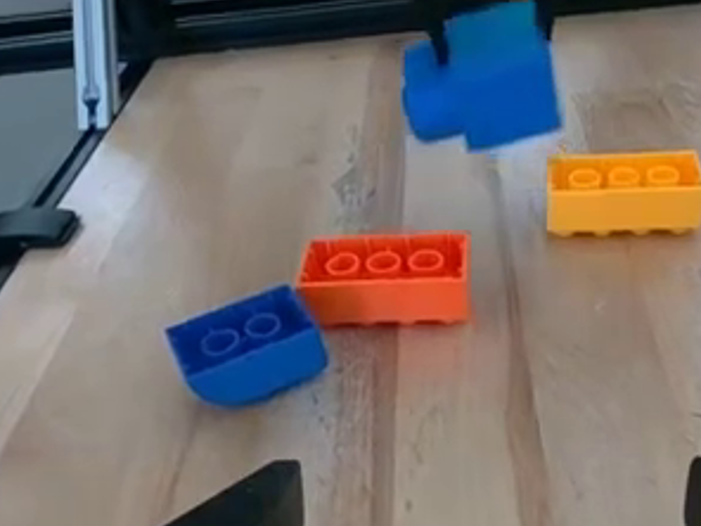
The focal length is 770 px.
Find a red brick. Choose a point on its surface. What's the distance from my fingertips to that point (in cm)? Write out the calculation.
Where the fingertips would meet: at (492, 491), depth ≈ 10.9 cm
Red brick: at (384, 278), depth ≈ 28.8 cm
Ahead = object depth - fingertip depth = 28.8 - 10.9 = 17.9 cm
Right of the fingertips ≈ -2.3 cm
Down from the fingertips ≈ -4.9 cm
Total distance = √(ahead² + right² + down²) = √(17.9² + (-2.3)² + (-4.9)²) = 18.7 cm
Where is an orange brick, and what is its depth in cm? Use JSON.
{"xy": [626, 195], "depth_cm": 31.7}
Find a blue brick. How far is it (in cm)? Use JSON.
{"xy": [245, 347], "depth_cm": 27.2}
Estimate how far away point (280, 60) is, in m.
0.527
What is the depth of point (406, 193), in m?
0.375
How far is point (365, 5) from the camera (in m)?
0.532
